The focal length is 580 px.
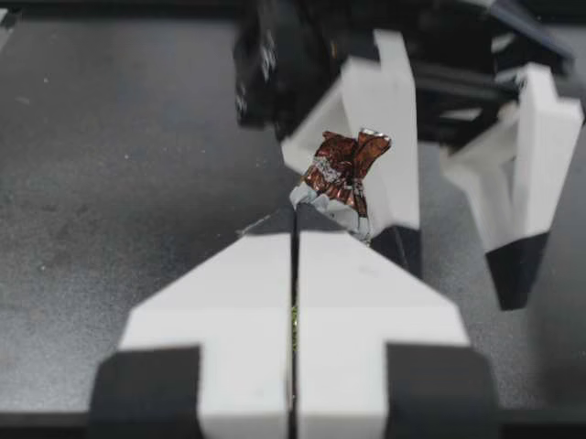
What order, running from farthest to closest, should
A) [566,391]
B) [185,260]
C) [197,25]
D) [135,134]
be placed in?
[197,25] > [135,134] > [185,260] > [566,391]

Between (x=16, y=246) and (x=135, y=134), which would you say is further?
(x=135, y=134)

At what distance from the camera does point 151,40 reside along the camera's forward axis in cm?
54.2

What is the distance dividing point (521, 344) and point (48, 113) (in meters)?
0.402

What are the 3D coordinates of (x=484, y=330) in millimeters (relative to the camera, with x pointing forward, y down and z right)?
(367, 65, 123)

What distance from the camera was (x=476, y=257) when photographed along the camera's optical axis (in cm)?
40.0

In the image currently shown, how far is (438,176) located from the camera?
444 mm

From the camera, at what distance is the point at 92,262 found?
1.303 feet

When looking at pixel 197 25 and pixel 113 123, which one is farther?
pixel 197 25

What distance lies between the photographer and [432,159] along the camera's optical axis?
45.4 cm

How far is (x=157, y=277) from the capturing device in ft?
1.279

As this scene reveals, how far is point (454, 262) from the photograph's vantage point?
1.306 ft

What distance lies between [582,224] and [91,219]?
1.158ft

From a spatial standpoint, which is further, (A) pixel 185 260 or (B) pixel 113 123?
(B) pixel 113 123

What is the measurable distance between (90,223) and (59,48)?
21.2 cm

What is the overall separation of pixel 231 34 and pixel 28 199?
24.3cm

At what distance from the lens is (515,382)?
0.347m

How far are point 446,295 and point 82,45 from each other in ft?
1.296

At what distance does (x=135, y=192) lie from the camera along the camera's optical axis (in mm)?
434

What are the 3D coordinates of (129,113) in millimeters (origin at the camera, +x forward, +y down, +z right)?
(484, -95, -133)

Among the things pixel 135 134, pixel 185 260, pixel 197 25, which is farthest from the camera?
pixel 197 25

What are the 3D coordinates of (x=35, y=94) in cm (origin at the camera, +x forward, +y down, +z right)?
(49.8, -11.4, -21.8)

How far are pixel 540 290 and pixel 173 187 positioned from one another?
0.878 ft
